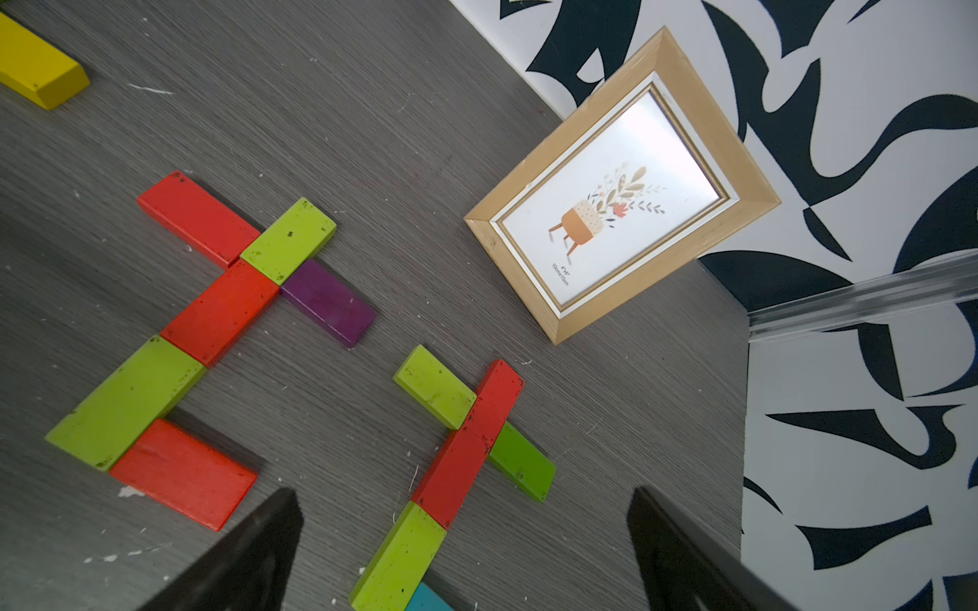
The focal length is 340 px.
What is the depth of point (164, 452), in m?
0.18
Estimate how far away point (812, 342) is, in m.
0.49
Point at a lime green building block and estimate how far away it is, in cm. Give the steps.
Position in the image: (303, 227)
Opposite edges: (259, 270), (322, 212)
Apparent span = √((322 − 259)² + (270 − 212)²) = 86 px
True span ≈ 5.7 cm
Depth = focal length × true span / apparent span = 340 × 5.7 / 86 = 22.5 cm
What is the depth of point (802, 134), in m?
0.39
